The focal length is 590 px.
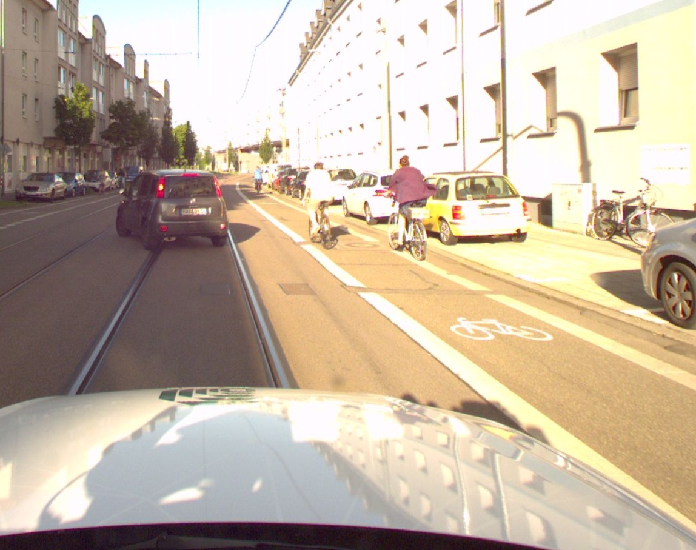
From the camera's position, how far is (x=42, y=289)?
689 cm

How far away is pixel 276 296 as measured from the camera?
7.19 meters

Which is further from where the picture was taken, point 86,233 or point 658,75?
point 86,233

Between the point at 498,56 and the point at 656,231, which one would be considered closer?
the point at 656,231

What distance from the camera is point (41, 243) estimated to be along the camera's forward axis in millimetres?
11191

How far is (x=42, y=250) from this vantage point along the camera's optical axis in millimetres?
10203

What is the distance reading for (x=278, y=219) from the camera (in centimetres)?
1791

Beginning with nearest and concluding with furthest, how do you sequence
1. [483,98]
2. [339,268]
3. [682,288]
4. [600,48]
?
[682,288], [339,268], [600,48], [483,98]

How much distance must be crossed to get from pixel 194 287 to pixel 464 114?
13.9m

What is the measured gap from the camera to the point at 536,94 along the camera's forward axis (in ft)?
50.9

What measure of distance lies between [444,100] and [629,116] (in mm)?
8139

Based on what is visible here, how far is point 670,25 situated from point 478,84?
23.4 ft

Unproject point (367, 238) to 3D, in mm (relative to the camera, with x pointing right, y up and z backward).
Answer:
(321, 827, -13595)

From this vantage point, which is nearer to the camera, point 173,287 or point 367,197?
point 173,287

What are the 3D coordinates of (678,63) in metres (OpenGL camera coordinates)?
(5.45, 3.65, -11.26)

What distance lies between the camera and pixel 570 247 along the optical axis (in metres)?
11.8

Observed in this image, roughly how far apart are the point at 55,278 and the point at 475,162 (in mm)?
13902

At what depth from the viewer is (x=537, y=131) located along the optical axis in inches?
616

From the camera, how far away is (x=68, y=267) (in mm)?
8517

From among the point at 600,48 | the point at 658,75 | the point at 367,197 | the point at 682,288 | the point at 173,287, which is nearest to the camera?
the point at 682,288

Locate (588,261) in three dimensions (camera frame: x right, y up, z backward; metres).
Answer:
(3.53, 0.31, -10.41)

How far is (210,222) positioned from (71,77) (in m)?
37.3

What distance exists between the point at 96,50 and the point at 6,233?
41854 millimetres
